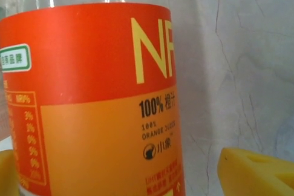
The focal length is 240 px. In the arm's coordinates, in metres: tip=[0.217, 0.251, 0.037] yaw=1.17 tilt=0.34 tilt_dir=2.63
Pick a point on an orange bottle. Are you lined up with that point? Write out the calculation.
Orange bottle: pixel (101, 126)
Spot straight below the gripper: (119, 161)
Error right in the image ~ -0.006 m
Error up in the image ~ 0.026 m
Image right, in the arm's axes = (cos(yaw), sin(yaw)) = (cos(1.17), sin(1.17)) = (0.390, 0.921)
Image up, in the arm's axes = (-sin(yaw), cos(yaw)) = (-0.921, 0.390)
Move = error right * image right + error up * image up = -0.006 * (0.390, 0.921) + 0.026 * (-0.921, 0.390) = (-0.026, 0.005) m
New position = tip + move = (0.217, 0.251) + (-0.026, 0.005) = (0.191, 0.256) m
Length of the move = sqrt((-0.026)**2 + 0.005**2) = 0.026 m
Lined up (within 0.02 m)? 0.026 >= 0.02, so no
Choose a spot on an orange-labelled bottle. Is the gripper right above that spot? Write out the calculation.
Orange-labelled bottle: pixel (101, 108)
Spot straight below the gripper: (119, 161)
Error right in the image ~ -0.005 m
Error up in the image ~ 0.030 m
Image right, in the arm's axes = (cos(yaw), sin(yaw)) = (cos(1.17), sin(1.17)) = (0.390, 0.921)
Image up, in the arm's axes = (-sin(yaw), cos(yaw)) = (-0.921, 0.390)
Move = error right * image right + error up * image up = -0.005 * (0.390, 0.921) + 0.030 * (-0.921, 0.390) = (-0.030, 0.007) m
New position = tip + move = (0.217, 0.251) + (-0.030, 0.007) = (0.187, 0.258) m
Length of the move = sqrt((-0.030)**2 + 0.007**2) = 0.031 m
Lined up (within 0.02 m)? 0.031 >= 0.02, so no
